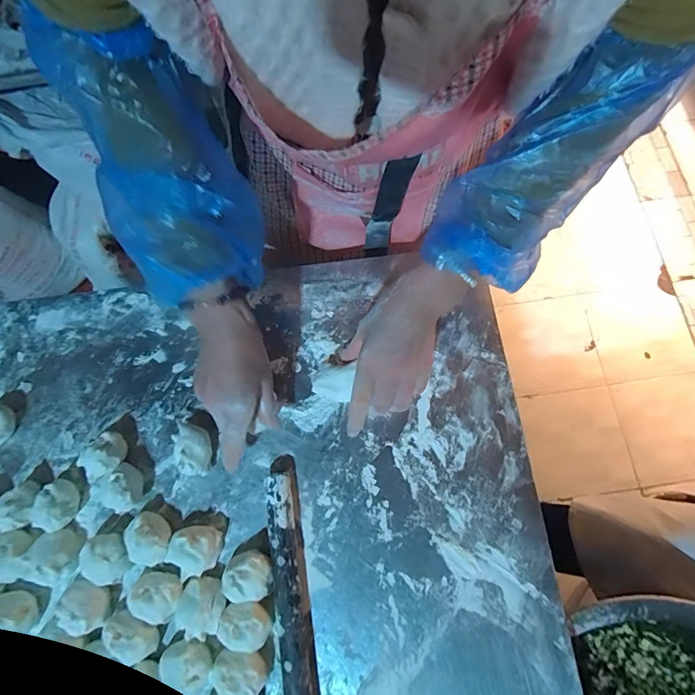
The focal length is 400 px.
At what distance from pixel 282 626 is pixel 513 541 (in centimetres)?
25.1

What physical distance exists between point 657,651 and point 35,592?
31.20 inches

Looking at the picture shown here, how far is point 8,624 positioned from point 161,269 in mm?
382

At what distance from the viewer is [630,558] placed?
1.929ft

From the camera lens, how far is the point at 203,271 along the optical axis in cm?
33.4

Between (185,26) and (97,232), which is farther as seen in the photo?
(97,232)

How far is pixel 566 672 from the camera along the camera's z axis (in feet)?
1.273

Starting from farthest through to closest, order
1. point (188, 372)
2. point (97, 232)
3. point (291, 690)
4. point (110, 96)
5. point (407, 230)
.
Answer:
point (97, 232), point (407, 230), point (188, 372), point (291, 690), point (110, 96)

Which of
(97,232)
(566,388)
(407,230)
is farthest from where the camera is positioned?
(566,388)

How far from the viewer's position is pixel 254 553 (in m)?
0.405

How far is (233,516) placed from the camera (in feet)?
1.431

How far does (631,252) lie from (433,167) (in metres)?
1.232

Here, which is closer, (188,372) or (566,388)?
(188,372)

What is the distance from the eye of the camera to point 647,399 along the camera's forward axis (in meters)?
1.260

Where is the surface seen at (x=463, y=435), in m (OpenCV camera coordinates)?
(0.133, 0.100, 0.452)

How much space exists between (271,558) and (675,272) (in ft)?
4.960

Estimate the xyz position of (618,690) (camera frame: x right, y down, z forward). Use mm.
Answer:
(363, 459, 535)

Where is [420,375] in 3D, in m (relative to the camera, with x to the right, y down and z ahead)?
(0.075, 0.029, 0.410)

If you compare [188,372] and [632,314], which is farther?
[632,314]

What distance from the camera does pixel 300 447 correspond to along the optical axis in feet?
1.495

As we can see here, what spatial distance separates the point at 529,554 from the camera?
1.371 ft

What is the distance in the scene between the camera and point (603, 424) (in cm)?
117.0

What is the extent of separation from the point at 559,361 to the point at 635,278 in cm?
39.6
